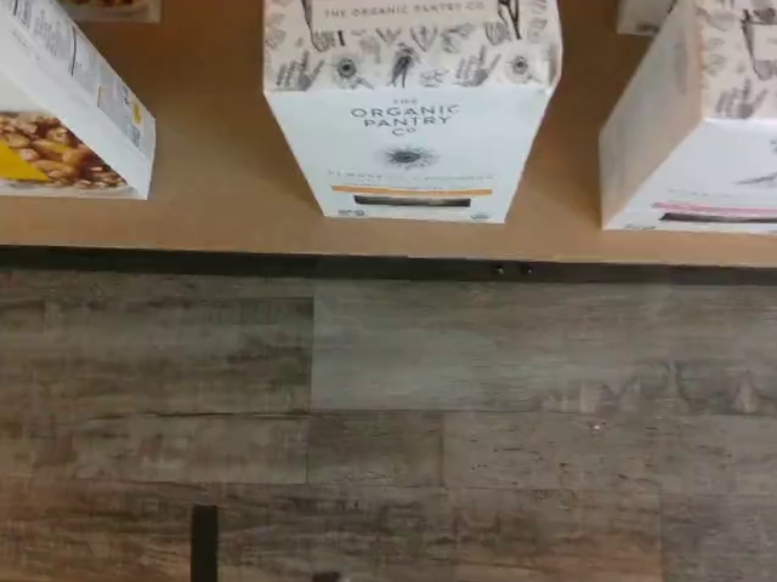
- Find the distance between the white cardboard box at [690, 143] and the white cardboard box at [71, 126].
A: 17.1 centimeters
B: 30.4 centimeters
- B
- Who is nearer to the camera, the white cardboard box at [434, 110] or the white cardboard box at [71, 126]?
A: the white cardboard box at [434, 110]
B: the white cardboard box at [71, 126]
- A
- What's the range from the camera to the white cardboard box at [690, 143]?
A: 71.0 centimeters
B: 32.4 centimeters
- B
